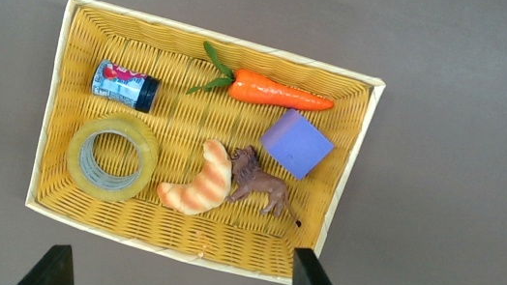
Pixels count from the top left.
Which direction, right or left, gets the croissant over to the tape?
[A] right
[B] left
-> [B] left
Taking the toy carrot as the fixed target, in which direction, right or left, must the tape travel within the frame?
[A] right
[B] left
-> [A] right
The direction from the croissant to the toy carrot in the image: down or up?
[A] down
[B] up
-> [B] up
To get the small brown toy animal over to the tape, would it have to go right or left in the image?
[A] right
[B] left
-> [B] left
The gripper's maximum opening is 6.8 cm. Is the tape too wide to go between the fingers?
[A] No
[B] Yes
-> [B] Yes
In the photo, compared with the small brown toy animal, is the toy carrot down or up?
[A] up
[B] down
-> [A] up
Which way in the image, up or down, should the robot move the tape to put it at the toy carrot?
[A] up
[B] down
-> [A] up
